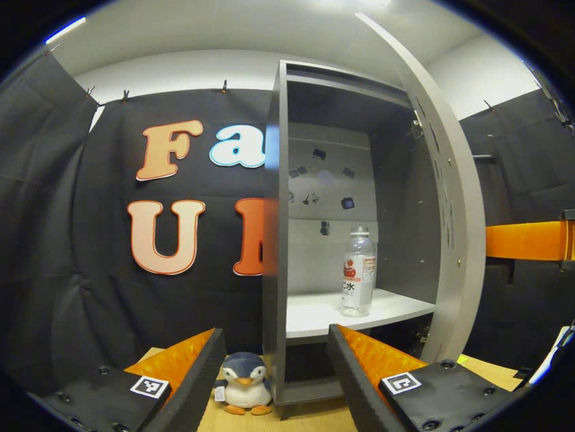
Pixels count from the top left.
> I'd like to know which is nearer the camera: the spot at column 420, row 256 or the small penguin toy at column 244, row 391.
small penguin toy at column 244, row 391
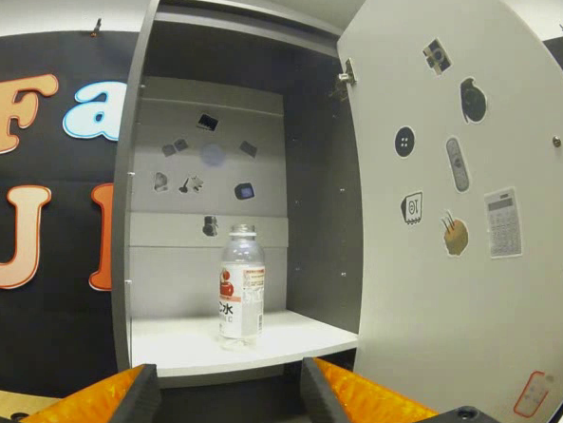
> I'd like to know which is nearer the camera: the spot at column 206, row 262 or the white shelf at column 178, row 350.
white shelf at column 178, row 350
